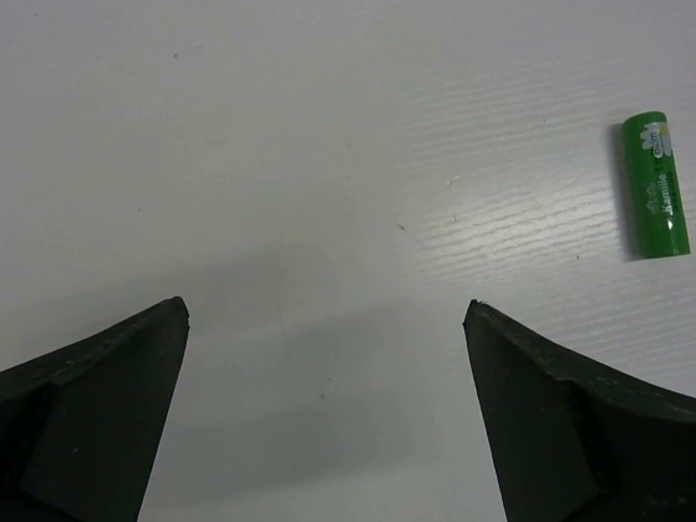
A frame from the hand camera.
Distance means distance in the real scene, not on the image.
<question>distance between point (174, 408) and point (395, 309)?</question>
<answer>122 mm</answer>
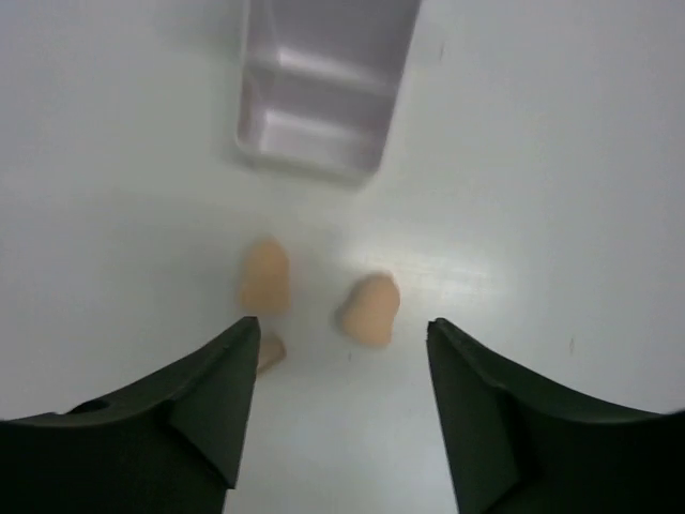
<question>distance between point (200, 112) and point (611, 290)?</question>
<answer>364 mm</answer>
